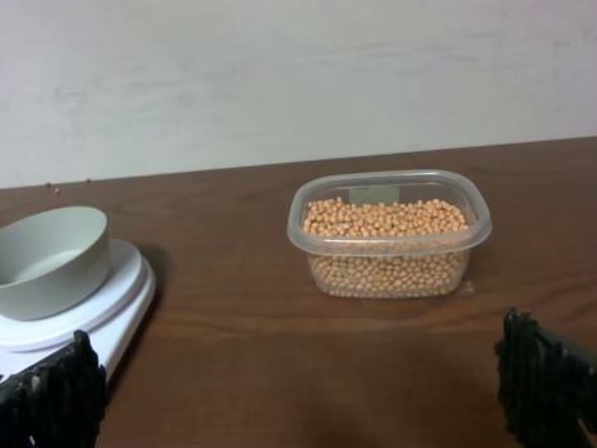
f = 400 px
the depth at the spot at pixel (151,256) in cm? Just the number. 44.6
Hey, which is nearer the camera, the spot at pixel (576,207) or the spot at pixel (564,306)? spot at pixel (564,306)
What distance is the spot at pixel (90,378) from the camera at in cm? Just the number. 9.6
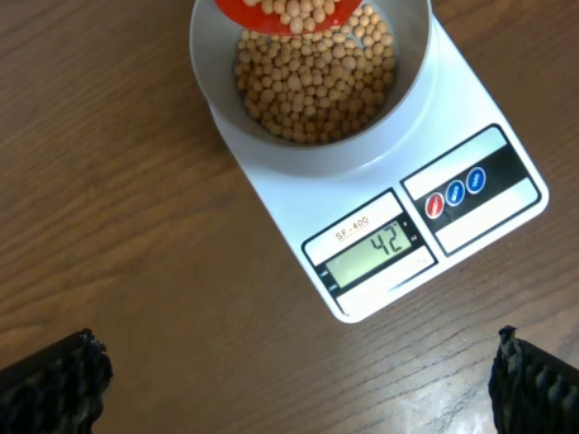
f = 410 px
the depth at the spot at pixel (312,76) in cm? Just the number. 22.9
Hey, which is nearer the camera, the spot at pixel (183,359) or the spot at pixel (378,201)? spot at pixel (378,201)
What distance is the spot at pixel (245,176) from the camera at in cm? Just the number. 28.9
